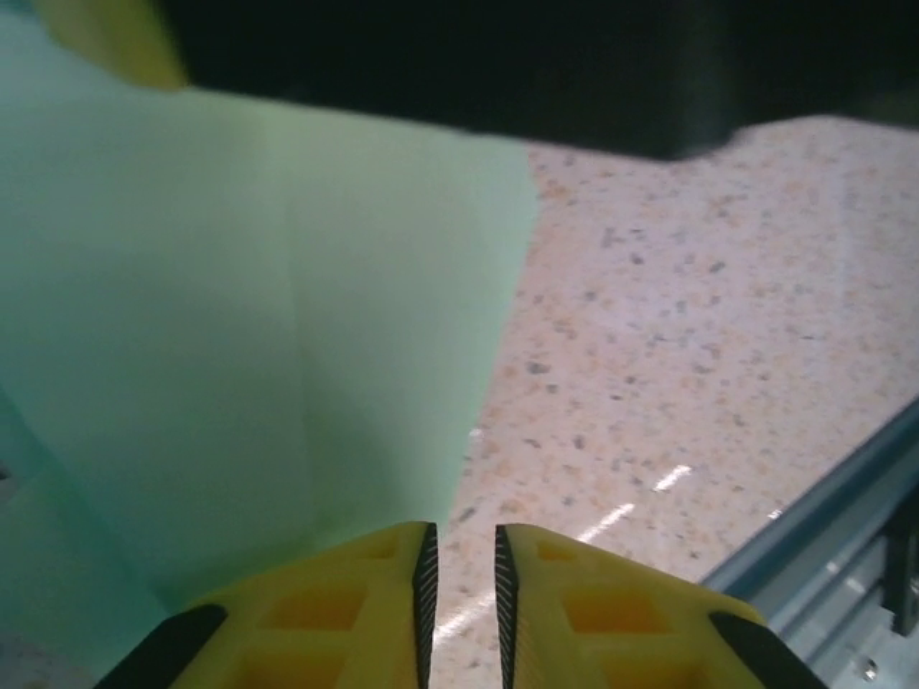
1. How far must the arm move sideways so the gripper is aligned with the white glint @ (678, 472) (inches)? Digits only. Count right as positive.
2.4
2. How far forward, along the gripper's axis, is the white glint @ (678, 472) from the tips of the jaws (inches)? Digits only.
2.3
